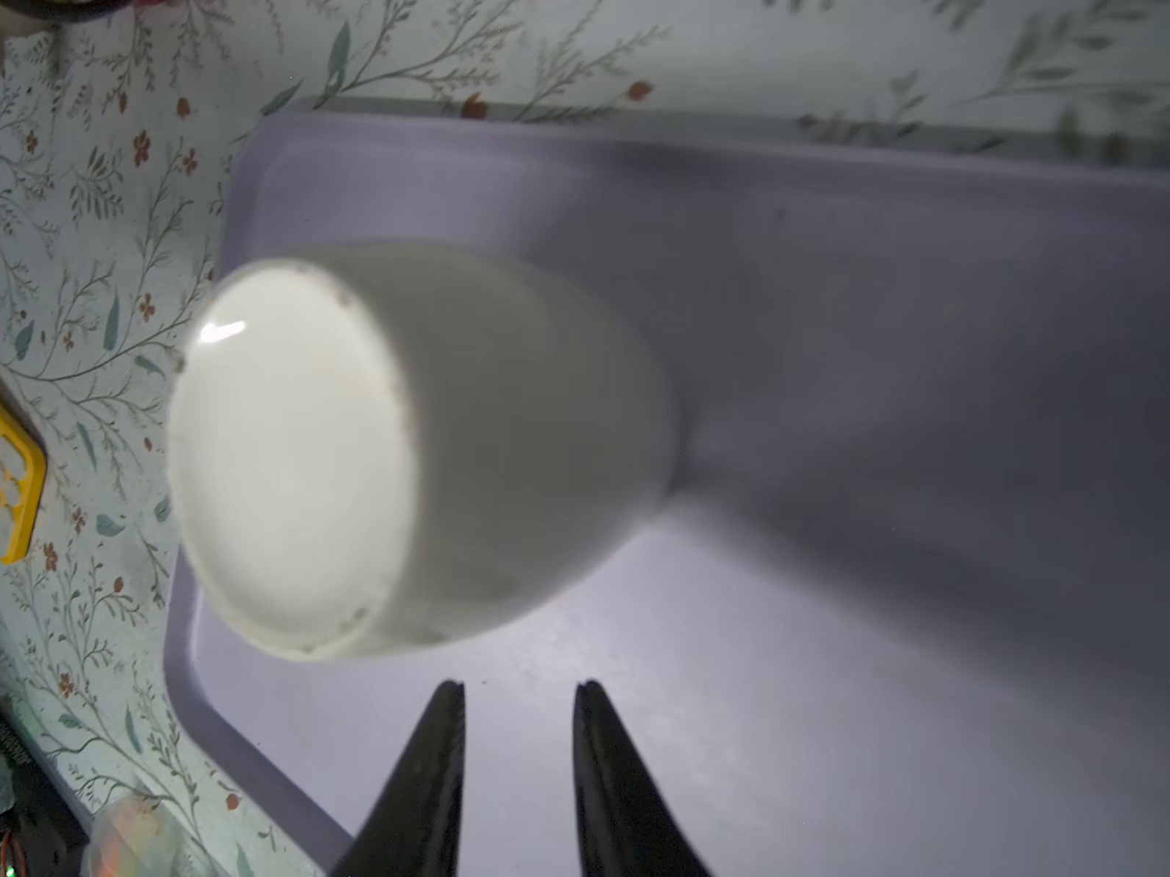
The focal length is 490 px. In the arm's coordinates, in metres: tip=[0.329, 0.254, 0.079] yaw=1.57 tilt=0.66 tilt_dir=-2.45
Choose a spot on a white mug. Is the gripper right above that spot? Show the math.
White mug: at (425, 415)
Going straight down, the gripper lands at: (608, 604)
Error right in the picture ≈ 0.007 m (measured parallel to the ground, though from here the point appears left of the landing spot)
Error up in the picture ≈ 0.051 m
Picture right, in the arm's axes = (cos(yaw), sin(yaw)) = (cos(1.57), sin(1.57)) = (0.001, 1.000)
Picture up, in the arm's axes = (-sin(yaw), cos(yaw)) = (-1.000, 0.001)
Move = error right × picture right + error up × picture up = 0.007 × (0.001, 1.000) + 0.051 × (-1.000, 0.001) = (-0.051, 0.007) m
Target = tip + move = (0.329, 0.254) + (-0.051, 0.007) = (0.278, 0.261) m
Length of the move = √((-0.051)² + 0.007²) = 0.051 m
Lined up (within 0.02 m)? 0.051 ≥ 0.02, so no
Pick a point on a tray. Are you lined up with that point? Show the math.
Tray: at (908, 644)
Going straight down, the gripper lands at: (608, 604)
Error right in the picture ≈ 0.075 m
Error up in the picture ≈ 0.000 m
Picture right, in the arm's axes = (cos(yaw), sin(yaw)) = (cos(1.57), sin(1.57)) = (0.001, 1.000)
Picture up, in the arm's axes = (-sin(yaw), cos(yaw)) = (-1.000, 0.001)
Move = error right × picture right + error up × picture up = 0.075 × (0.001, 1.000) + 0.000 × (-1.000, 0.001) = (0.000, 0.075) m
Target = tip + move = (0.329, 0.254) + (0.000, 0.075) = (0.329, 0.329) m
Length of the move = √(0.000² + 0.075²) = 0.075 m
Lined up (within 0.02 m)? 0.075 ≥ 0.02, so no
